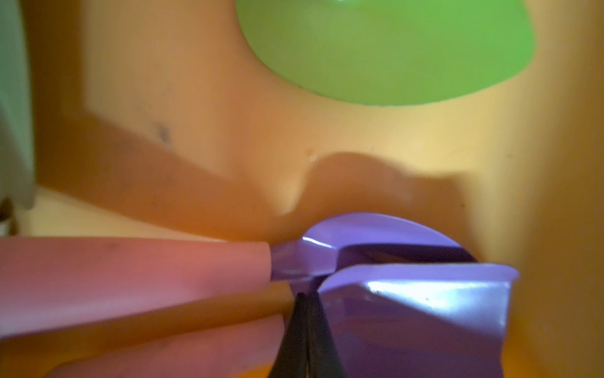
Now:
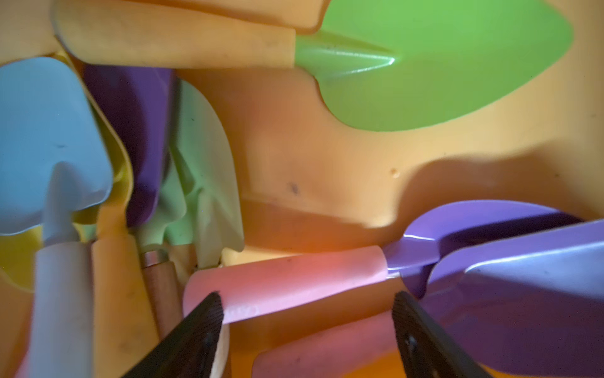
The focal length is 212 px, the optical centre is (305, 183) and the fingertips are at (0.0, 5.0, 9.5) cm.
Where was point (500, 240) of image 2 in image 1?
[399, 264]
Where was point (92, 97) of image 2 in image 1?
out of view
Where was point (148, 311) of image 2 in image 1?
out of view
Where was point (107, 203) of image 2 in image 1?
out of view
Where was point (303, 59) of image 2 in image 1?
out of view
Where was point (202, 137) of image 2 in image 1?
out of view
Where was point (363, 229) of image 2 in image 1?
[256, 215]
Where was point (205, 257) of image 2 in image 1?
out of view
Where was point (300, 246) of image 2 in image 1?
[161, 219]
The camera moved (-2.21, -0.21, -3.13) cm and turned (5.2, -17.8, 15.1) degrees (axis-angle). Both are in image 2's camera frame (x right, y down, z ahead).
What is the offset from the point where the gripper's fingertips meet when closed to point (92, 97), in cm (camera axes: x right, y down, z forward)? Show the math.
Same point in image 1: out of view, so can't triangulate
Depth by eye: about 11.1 cm
Right of the camera: about -11.2 cm
Down from the camera: about -4.2 cm
From the fingertips = (right, down, depth) - fingertips = (-11.2, -4.2, 11.1) - (0.0, 5.0, 9.5) = (-11.2, -9.2, 1.6) cm
If I closed now, would that point be between the fingertips? no
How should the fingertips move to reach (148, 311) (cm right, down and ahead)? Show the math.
Same point in image 1: out of view, so can't triangulate
Depth by eye: about 10.4 cm
Right of the camera: about -7.7 cm
Down from the camera: about 5.9 cm
From the fingertips = (right, down, depth) - fingertips = (-7.7, 5.9, 10.4) - (0.0, 5.0, 9.5) = (-7.7, 0.9, 0.9) cm
If I closed now, would that point be between the fingertips? no
